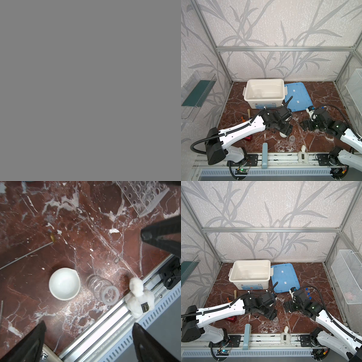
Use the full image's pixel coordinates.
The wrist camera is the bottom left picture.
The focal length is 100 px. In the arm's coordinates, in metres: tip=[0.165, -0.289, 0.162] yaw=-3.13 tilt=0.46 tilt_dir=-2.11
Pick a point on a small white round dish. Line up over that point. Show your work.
Small white round dish: pixel (64, 286)
Where the gripper would land: (71, 290)
Gap right in the picture ~ -0.016 m
Gap up in the picture ~ 0.009 m
Picture right, in the arm's axes = (cos(yaw), sin(yaw)) = (cos(-3.13), sin(-3.13)) = (-1.000, -0.012)
Picture up, in the arm's axes = (-sin(yaw), cos(yaw)) = (0.012, -1.000)
Move = gap right * picture right + gap up * picture up = -0.016 * (-1.000, -0.012) + 0.009 * (0.012, -1.000) = (0.016, -0.009) m
Goal = tip + move = (0.165, -0.289) + (0.016, -0.009) = (0.181, -0.298) m
Length of the move = sqrt(0.016**2 + (-0.009)**2) = 0.018 m
Lined up before moving (within 0.02 m)? 0.018 < 0.02, so yes
